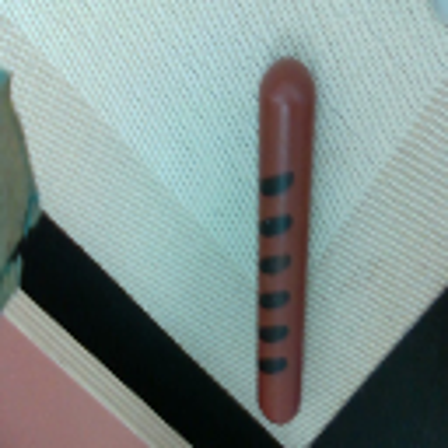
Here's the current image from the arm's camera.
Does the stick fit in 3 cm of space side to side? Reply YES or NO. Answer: YES
